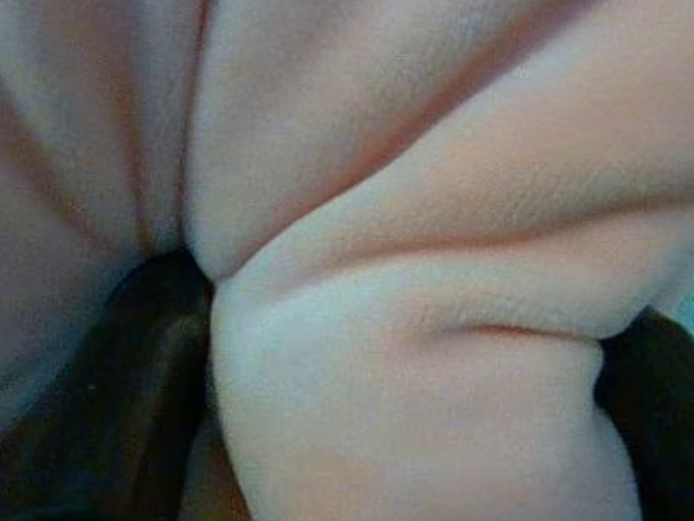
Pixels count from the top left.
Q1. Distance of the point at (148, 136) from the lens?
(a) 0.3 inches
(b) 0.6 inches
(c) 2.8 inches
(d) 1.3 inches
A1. c

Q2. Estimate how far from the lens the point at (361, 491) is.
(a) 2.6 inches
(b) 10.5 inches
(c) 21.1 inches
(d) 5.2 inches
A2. a

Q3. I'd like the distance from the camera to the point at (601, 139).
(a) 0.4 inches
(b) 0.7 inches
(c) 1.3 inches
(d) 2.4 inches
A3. d

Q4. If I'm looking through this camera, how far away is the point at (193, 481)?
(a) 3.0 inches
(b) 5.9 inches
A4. a

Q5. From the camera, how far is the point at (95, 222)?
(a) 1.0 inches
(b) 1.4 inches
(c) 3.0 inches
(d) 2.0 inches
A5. c

